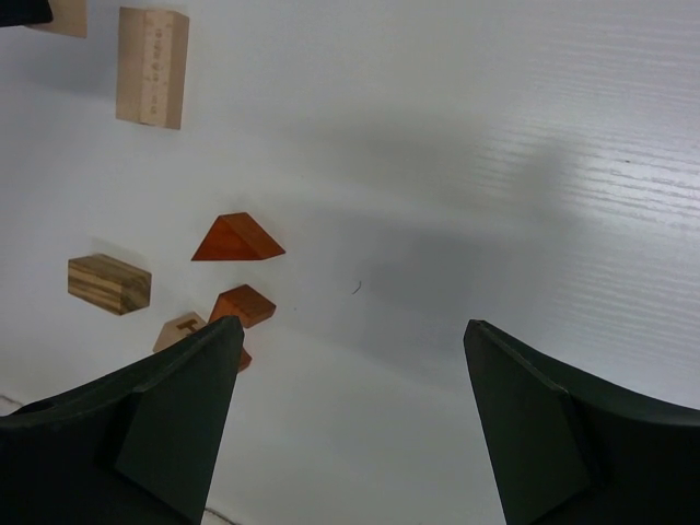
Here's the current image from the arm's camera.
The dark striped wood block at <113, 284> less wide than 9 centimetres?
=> Yes
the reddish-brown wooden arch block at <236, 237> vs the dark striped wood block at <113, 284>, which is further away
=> The dark striped wood block is the more distant one.
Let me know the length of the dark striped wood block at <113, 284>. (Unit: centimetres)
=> About 6.7 centimetres, I think.
